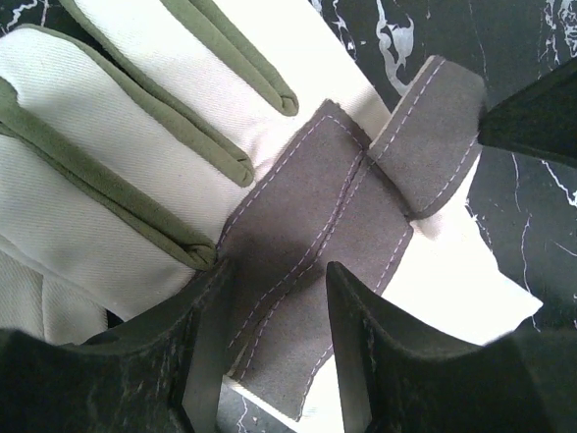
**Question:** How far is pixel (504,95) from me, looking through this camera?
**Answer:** It's roughly 21.5cm from the lens.

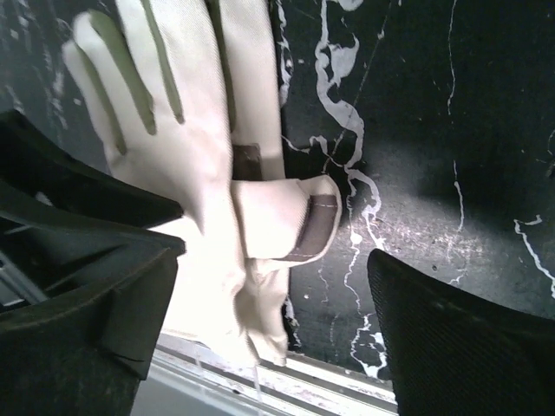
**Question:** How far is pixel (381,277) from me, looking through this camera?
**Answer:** It's roughly 13.1cm from the lens.

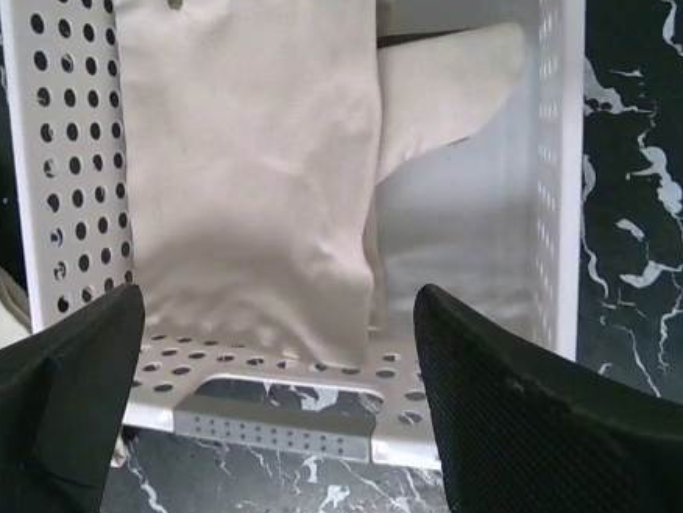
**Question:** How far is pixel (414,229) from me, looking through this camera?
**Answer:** It's roughly 28.2cm from the lens.

